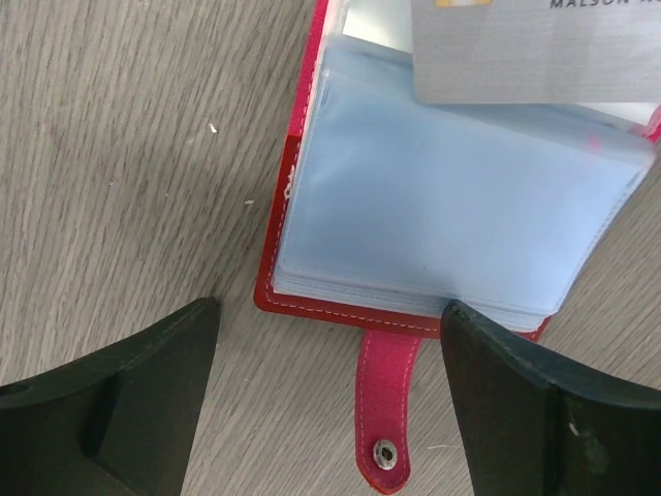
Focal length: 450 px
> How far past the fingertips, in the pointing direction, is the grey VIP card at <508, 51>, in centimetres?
1.9 cm more.
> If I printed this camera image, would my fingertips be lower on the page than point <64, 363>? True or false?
False.
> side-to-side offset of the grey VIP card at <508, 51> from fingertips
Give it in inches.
About 1.7 in to the right.
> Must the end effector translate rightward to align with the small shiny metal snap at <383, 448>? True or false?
True
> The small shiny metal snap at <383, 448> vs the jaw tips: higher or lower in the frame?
In the frame, the small shiny metal snap at <383, 448> appears lower than the jaw tips.
